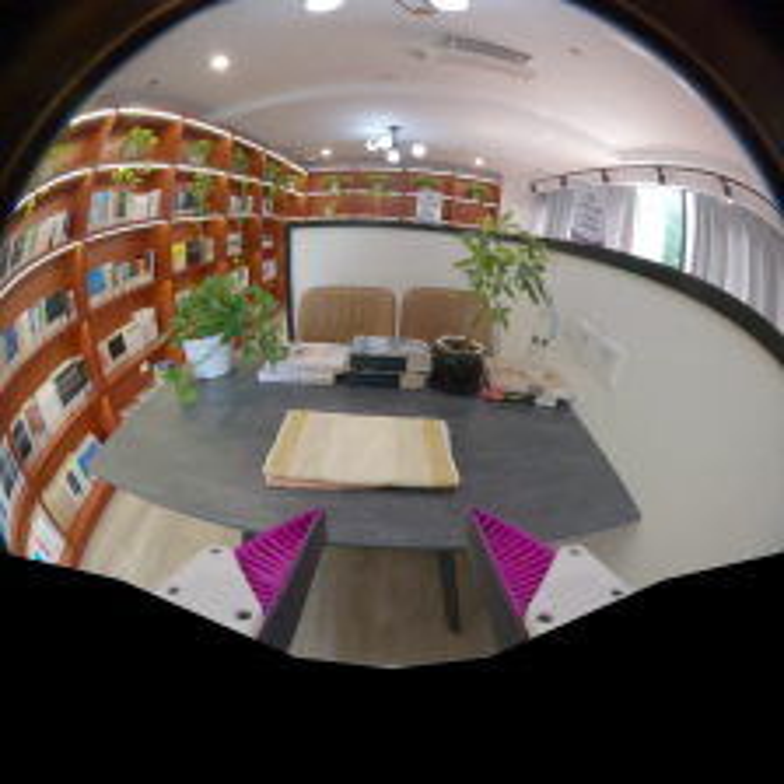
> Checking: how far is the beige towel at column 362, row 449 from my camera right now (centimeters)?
54.9cm
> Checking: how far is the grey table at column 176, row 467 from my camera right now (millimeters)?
471mm
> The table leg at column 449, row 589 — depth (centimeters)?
75.5cm
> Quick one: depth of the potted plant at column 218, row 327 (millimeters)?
713mm
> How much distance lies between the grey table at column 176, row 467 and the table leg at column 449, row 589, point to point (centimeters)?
78.7cm
